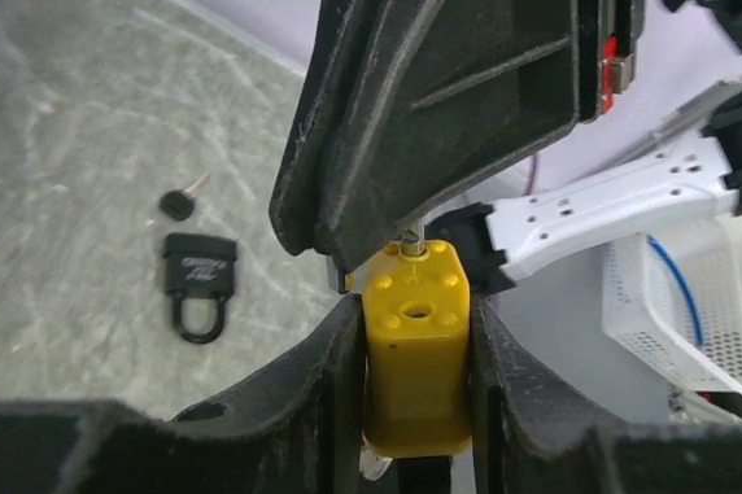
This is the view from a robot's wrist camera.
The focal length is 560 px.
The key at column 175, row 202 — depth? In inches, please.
19.0 in
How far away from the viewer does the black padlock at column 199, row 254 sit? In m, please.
0.452 m
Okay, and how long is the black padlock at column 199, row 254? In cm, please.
8.8 cm
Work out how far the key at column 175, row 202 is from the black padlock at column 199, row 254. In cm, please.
6.3 cm
